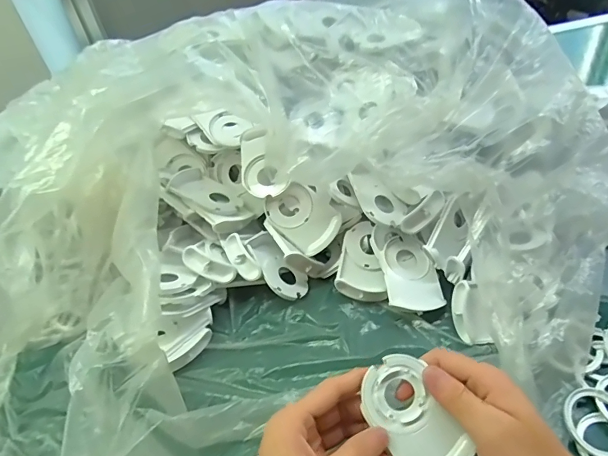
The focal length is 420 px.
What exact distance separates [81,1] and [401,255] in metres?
0.70

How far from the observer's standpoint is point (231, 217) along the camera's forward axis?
470 mm

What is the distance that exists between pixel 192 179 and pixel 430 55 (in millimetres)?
313

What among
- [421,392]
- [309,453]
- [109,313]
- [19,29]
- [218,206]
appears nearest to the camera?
[309,453]

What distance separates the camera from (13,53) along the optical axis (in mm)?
1079

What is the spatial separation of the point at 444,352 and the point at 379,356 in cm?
9.1

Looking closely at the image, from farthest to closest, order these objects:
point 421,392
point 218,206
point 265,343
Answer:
1. point 218,206
2. point 265,343
3. point 421,392

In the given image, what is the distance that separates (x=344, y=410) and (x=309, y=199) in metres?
0.23

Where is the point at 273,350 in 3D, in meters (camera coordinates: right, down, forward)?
(-0.029, 0.119, 0.412)

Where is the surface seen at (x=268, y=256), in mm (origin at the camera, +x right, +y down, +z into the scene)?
(-38, 31, 458)

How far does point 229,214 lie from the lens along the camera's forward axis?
47.1 cm

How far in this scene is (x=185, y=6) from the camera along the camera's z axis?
2.19 metres

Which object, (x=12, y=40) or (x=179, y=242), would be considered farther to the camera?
(x=12, y=40)

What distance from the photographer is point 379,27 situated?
511 millimetres

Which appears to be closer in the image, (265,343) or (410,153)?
(410,153)

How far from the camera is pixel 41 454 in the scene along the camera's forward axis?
0.36 metres

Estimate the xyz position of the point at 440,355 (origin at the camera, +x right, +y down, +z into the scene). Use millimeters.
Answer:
(99, 92, 299)

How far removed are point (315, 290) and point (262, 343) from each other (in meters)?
0.08

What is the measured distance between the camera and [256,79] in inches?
17.78

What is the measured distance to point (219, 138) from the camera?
48.8cm

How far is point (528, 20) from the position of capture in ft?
1.42

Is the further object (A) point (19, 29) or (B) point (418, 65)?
(A) point (19, 29)

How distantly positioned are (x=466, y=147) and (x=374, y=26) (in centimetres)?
22.9
